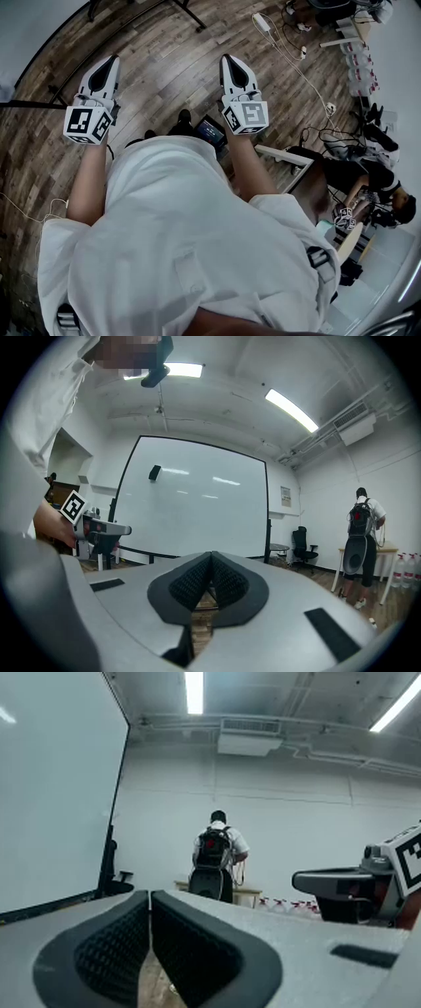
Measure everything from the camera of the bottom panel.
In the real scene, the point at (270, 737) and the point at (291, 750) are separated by 1.14 m, point to point.
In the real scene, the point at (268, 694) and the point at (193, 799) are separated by 2.25 m, point to point.
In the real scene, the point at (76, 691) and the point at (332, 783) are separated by 4.72 m, point to point.
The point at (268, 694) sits 2.83 m from the camera.
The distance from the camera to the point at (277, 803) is 3.93 m.
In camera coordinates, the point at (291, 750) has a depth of 4.05 m.
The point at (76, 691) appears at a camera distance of 0.45 m.
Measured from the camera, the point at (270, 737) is 3.16 m away.
